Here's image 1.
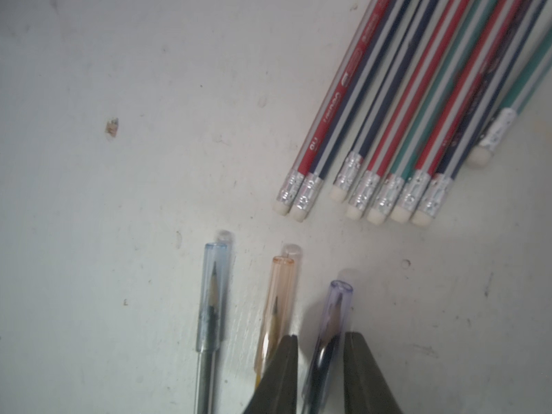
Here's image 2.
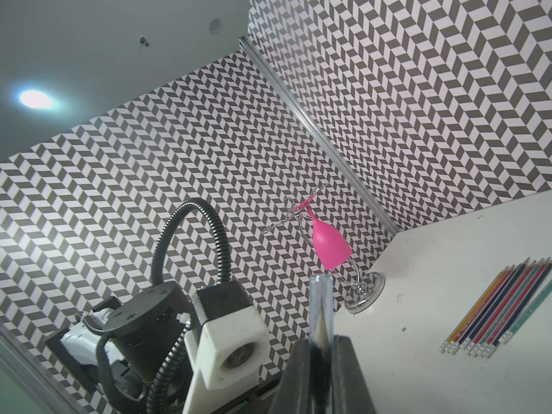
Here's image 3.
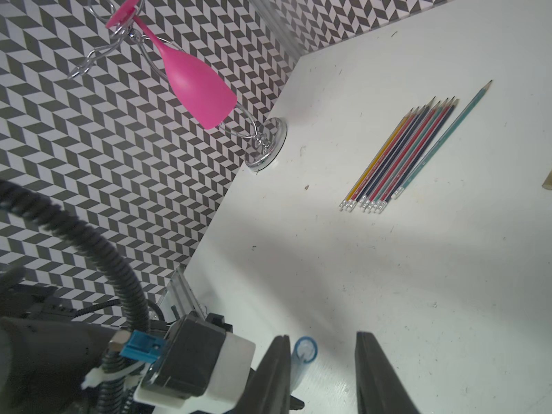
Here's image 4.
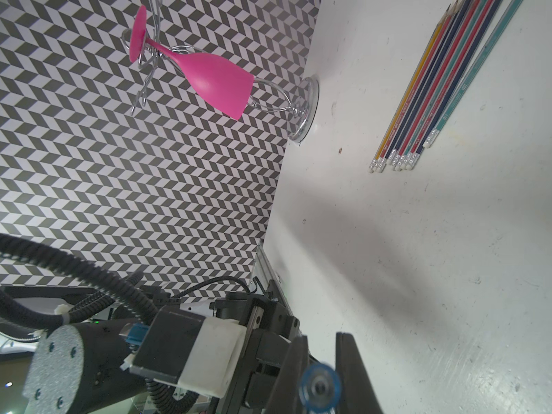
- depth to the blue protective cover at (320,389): 6.2 centimeters
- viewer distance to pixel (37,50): 54.7 centimeters
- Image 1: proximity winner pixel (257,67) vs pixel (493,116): pixel (493,116)
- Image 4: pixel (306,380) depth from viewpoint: 6.6 centimeters
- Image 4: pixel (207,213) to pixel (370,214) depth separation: 42.4 centimeters
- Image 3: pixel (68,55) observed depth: 51.4 centimeters
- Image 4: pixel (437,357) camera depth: 18.0 centimeters
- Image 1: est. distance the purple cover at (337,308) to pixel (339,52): 10.6 centimeters
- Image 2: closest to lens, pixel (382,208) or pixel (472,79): pixel (472,79)
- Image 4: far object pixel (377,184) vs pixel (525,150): pixel (377,184)
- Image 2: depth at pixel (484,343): 27.6 centimeters
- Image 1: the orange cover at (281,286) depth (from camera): 10.5 centimeters
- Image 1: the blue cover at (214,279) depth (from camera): 12.0 centimeters
